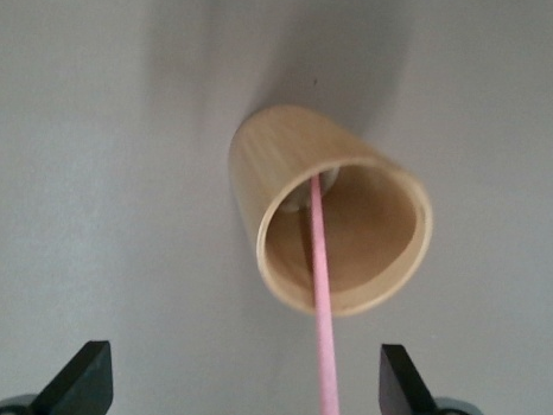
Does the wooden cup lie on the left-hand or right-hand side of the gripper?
Right.
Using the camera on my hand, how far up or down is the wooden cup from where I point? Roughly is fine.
3 cm up.
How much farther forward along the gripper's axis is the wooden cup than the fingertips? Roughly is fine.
10 cm.
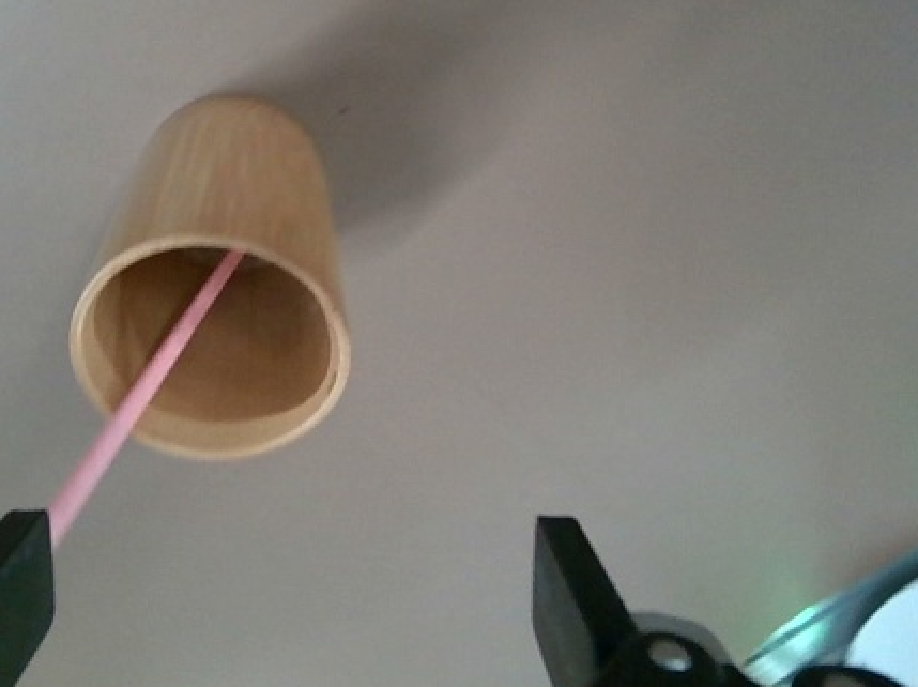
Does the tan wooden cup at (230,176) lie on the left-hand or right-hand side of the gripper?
Left.
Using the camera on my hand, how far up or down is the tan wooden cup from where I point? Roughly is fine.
7 cm up.
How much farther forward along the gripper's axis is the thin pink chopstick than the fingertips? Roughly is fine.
7 cm.
